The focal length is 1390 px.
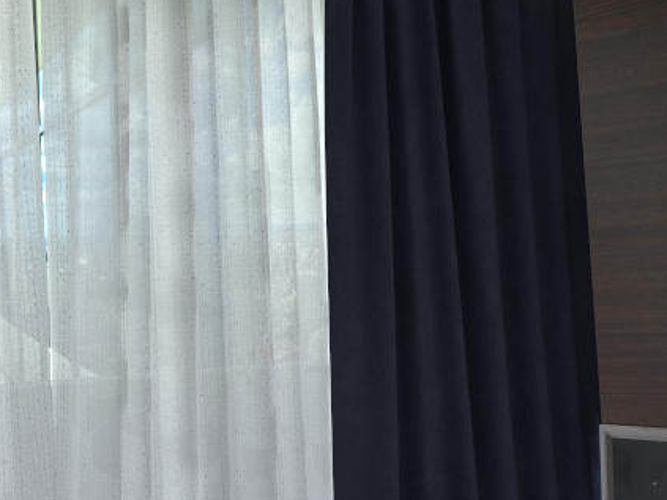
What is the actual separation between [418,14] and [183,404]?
148 cm

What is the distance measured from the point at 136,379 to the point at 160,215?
45cm

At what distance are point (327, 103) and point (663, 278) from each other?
4.86ft

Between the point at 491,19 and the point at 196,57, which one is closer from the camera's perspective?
the point at 196,57

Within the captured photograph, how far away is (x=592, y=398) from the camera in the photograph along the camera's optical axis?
190 inches

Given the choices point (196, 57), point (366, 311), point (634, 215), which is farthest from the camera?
point (366, 311)

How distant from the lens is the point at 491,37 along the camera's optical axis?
4.62m

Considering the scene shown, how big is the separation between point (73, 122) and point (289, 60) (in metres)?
0.79

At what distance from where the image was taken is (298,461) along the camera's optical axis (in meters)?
4.00

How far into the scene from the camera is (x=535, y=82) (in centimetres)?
473

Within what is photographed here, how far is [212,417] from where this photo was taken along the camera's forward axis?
382 centimetres

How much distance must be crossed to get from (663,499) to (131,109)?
66.7 inches

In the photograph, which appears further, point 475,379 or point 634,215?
point 475,379

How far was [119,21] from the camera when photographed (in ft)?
11.9

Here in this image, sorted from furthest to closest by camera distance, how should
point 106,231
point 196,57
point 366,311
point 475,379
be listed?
point 475,379 > point 366,311 > point 196,57 > point 106,231

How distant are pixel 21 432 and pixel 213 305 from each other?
672 mm

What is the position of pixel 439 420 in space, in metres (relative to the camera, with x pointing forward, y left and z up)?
(4.35, -0.32, -0.52)

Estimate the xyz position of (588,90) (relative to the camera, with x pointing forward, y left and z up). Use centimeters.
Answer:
(302, -54, 34)

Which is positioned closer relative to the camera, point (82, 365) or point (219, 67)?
point (82, 365)

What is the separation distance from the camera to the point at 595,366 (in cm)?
483

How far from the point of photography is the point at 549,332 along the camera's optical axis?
4.73m

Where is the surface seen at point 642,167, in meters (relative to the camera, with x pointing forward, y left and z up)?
(2.92, -0.63, 0.17)

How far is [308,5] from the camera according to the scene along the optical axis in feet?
13.4
